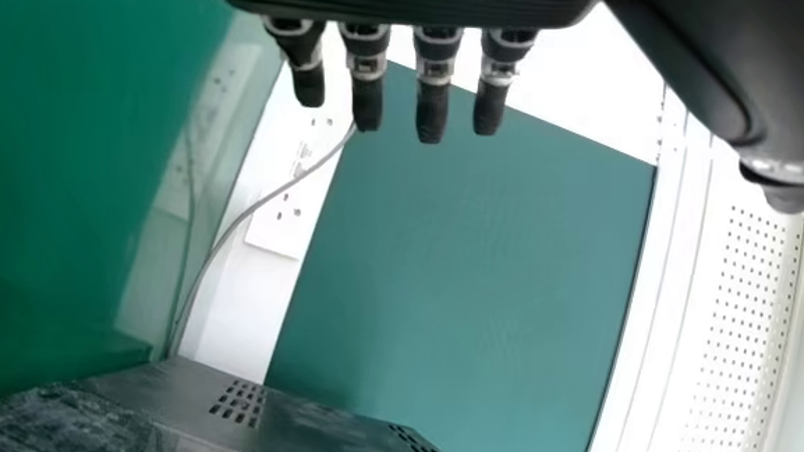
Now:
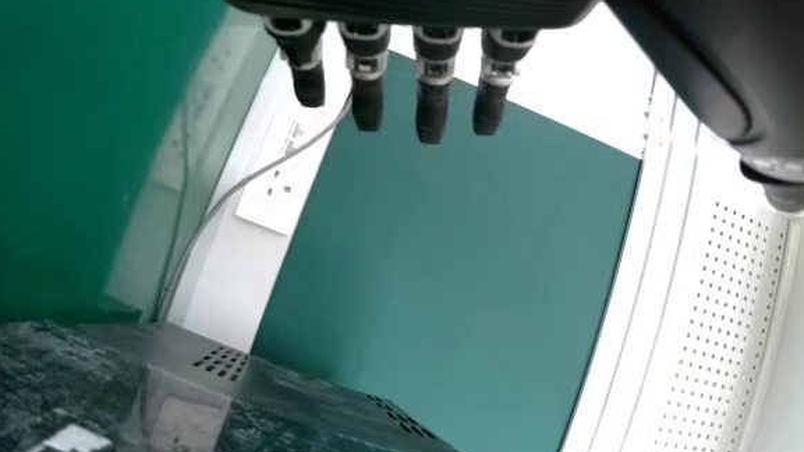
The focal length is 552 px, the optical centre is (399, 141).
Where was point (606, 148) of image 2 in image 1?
[621, 156]
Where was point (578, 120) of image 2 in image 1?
[592, 128]
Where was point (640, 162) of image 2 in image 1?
[655, 168]
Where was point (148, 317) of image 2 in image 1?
[159, 353]
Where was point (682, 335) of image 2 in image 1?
[701, 342]
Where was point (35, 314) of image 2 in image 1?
[42, 376]
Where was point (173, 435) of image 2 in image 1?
out of view
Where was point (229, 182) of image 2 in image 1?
[237, 208]
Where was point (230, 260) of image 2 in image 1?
[241, 287]
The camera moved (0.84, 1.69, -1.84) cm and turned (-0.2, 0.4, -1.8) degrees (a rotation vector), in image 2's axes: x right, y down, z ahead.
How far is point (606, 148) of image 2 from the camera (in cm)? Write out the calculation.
Match in image 1: (621, 156)
Lens distortion: too large to triangulate
Depth ≈ 72.4 cm
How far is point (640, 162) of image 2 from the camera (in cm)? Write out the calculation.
Match in image 1: (655, 168)
Lens distortion: too large to triangulate
Depth ≈ 73.6 cm
